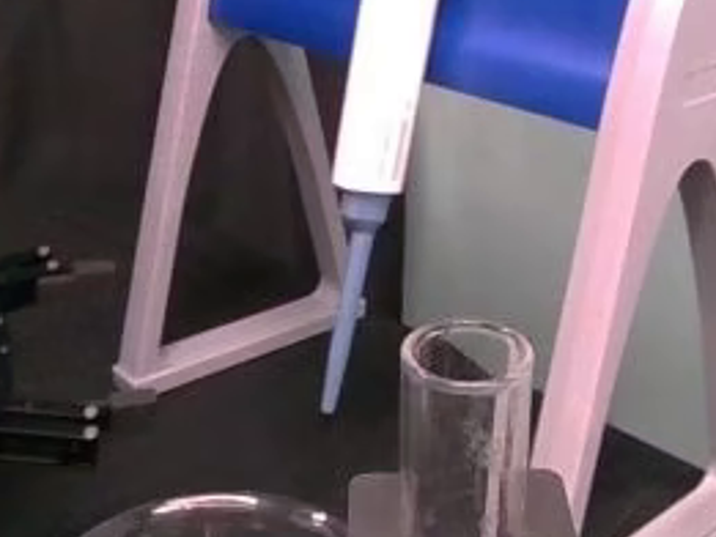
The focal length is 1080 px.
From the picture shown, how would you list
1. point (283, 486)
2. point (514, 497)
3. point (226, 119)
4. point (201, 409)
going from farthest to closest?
point (226, 119) > point (201, 409) > point (283, 486) > point (514, 497)

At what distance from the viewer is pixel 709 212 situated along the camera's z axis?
409 mm

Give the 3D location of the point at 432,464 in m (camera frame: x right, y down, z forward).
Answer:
(0.009, 0.024, 0.139)

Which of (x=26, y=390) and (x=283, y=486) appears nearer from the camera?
(x=283, y=486)

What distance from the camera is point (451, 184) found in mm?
1027

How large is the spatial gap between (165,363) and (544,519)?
1.625 ft

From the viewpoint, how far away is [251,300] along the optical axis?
2.386 feet

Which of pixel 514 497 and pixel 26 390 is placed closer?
pixel 514 497

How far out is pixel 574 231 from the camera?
3.060 ft

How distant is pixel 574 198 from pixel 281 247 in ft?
0.925

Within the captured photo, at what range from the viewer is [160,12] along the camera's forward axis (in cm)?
87.8

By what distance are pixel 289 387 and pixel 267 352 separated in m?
0.041

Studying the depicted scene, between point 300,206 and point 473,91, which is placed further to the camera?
point 300,206

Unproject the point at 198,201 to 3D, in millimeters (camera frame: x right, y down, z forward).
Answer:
(-141, -61, 962)

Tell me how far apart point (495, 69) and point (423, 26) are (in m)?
0.034

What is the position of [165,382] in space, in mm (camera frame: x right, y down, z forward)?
(-108, 63, 619)

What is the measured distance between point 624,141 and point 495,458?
0.243 m

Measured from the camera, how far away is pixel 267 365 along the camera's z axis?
2.130 ft

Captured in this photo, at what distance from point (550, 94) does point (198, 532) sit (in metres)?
0.195

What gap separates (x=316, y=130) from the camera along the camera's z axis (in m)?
0.641

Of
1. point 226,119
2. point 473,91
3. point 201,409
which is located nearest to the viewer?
point 473,91

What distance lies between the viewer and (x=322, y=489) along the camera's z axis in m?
0.553

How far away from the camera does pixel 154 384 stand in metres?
0.614
